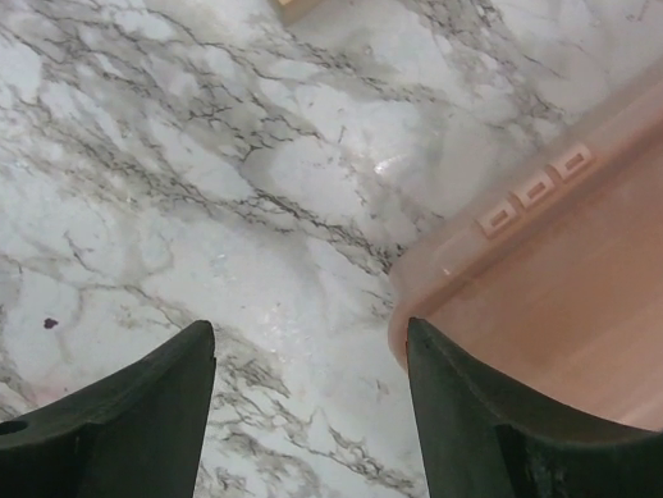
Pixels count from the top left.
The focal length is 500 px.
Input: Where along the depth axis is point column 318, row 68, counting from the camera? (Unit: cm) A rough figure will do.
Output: 31 centimetres
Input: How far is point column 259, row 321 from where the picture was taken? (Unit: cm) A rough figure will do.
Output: 34 centimetres
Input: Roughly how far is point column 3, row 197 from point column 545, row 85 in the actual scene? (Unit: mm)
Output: 349 millimetres
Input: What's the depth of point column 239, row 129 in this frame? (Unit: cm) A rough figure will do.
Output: 31 centimetres
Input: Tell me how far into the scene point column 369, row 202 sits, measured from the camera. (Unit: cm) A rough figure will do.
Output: 33 centimetres
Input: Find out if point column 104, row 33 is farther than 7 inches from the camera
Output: yes
